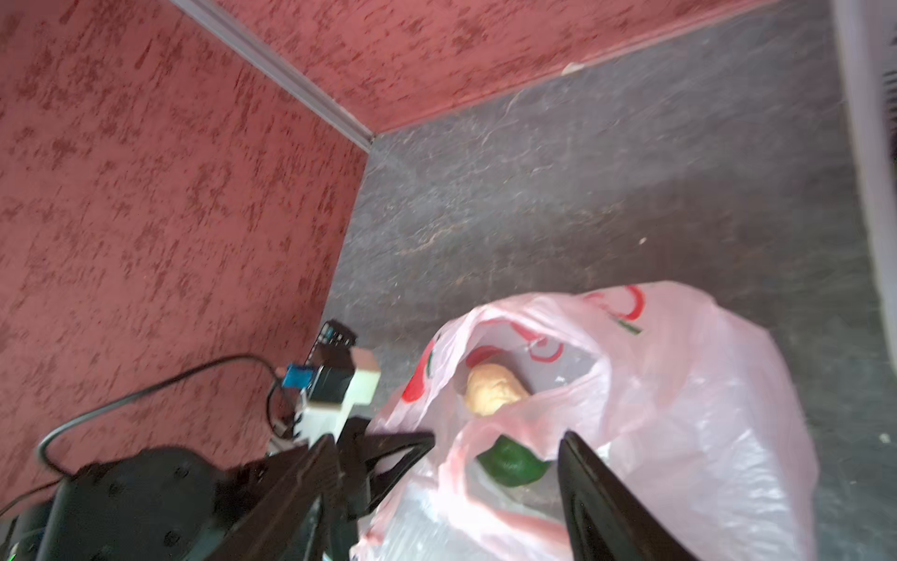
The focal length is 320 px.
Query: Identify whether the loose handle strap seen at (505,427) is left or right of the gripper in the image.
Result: right
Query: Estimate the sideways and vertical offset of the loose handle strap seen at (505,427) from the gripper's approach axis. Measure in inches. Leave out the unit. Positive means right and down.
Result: 1.5, 2.8
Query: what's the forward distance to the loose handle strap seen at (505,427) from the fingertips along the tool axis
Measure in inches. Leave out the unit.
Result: 2.5
